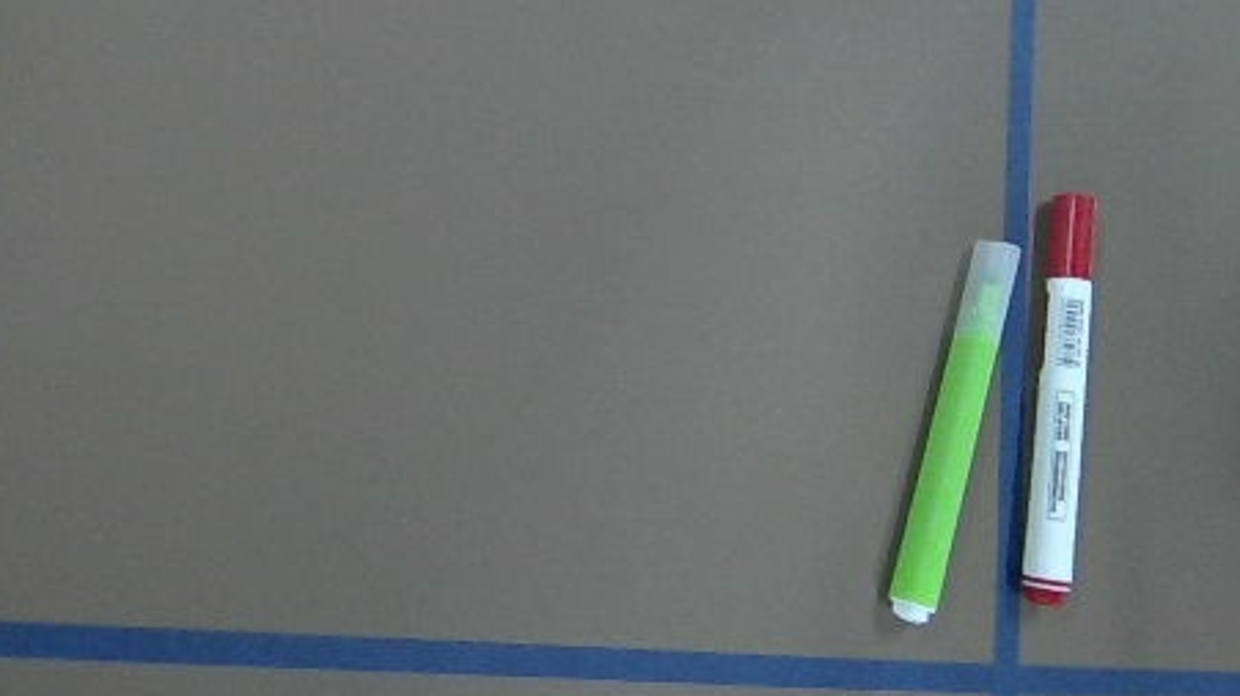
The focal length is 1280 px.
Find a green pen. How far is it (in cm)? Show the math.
Position in the image: (930, 524)
Edge pixels: (908, 619), (1000, 242)
Size in pixels = √((1000 − 908)² + (619 − 242)²) = 388 px
True size ≈ 13.3 cm
Distance from the camera = focal length × true size ÷ size in pixels = 1280 × 13.3 ÷ 388 = 43.9 cm
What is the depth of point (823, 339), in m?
0.43
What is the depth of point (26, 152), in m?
0.37
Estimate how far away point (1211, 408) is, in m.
0.47
